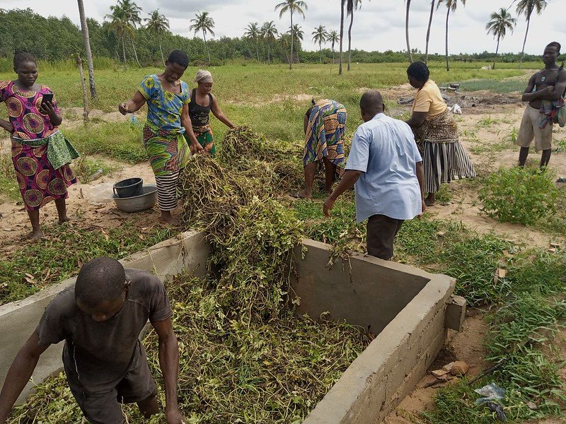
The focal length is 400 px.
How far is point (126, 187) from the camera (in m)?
4.918
